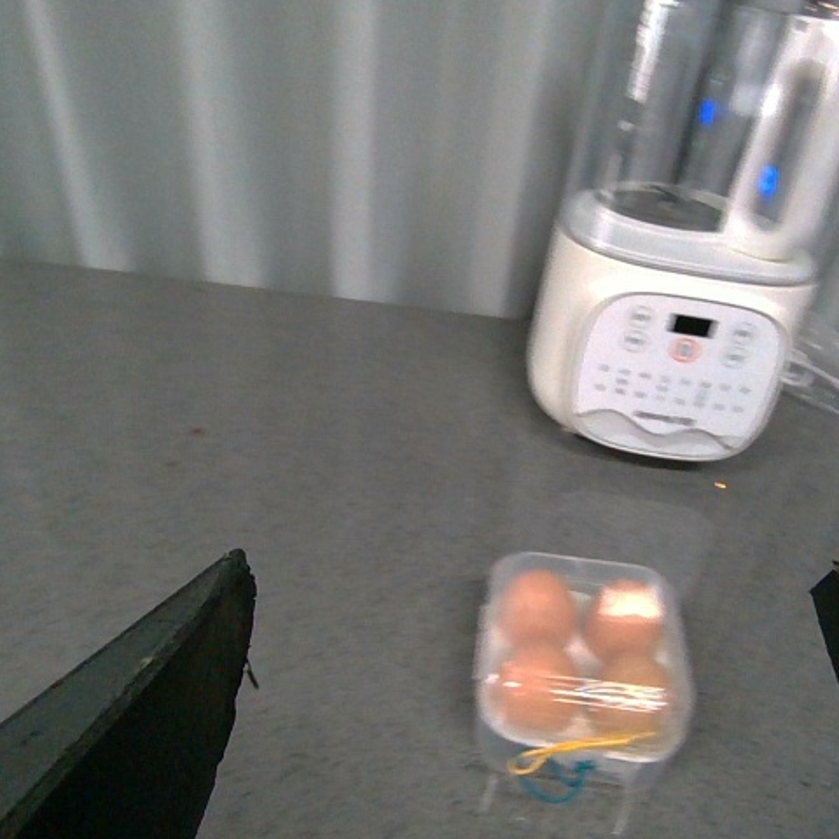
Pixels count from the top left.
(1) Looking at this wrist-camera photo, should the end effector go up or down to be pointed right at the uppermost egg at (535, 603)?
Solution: Down
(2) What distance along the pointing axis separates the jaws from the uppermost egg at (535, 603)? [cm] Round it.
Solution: Roughly 18cm
